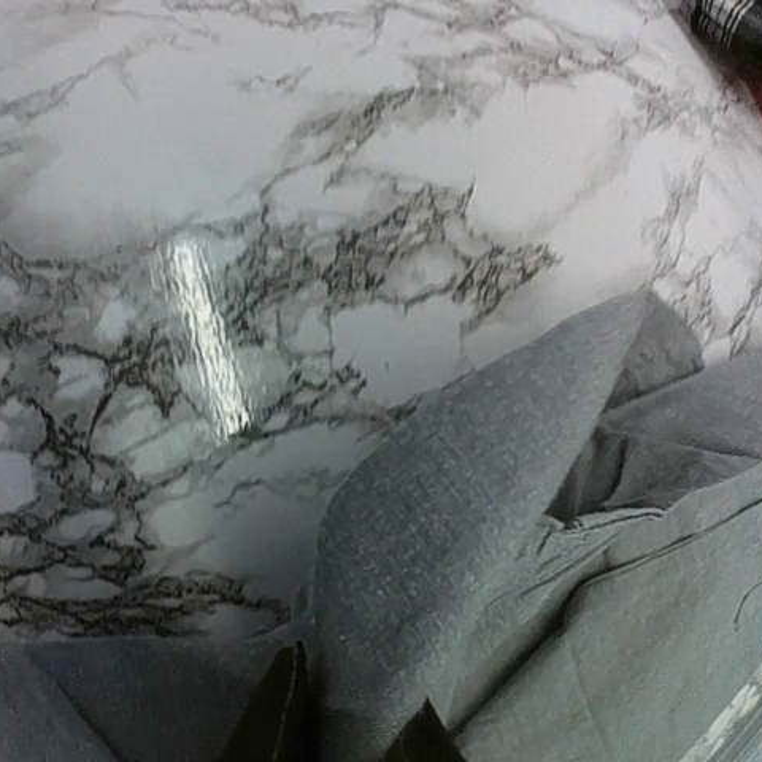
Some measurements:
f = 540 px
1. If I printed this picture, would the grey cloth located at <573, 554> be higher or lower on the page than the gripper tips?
Higher.
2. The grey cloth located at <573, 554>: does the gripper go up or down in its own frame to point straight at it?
Down.
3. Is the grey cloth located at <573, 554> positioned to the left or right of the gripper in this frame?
Right.
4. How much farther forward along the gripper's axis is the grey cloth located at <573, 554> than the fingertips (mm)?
106 millimeters.
